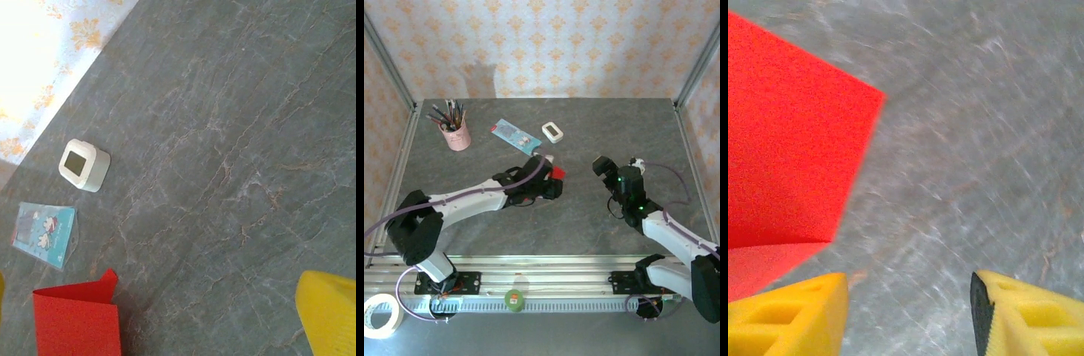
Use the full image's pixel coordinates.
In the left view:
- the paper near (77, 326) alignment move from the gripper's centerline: Left by 62 millimetres; down by 147 millimetres
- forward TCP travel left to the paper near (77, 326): 93 millimetres
